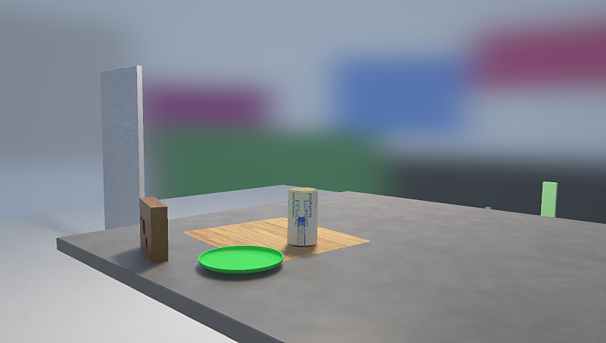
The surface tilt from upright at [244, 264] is 90 deg.
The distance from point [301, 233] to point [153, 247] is 0.30 m.
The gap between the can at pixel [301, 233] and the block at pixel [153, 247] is 0.26 m.
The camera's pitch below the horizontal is 6 deg.
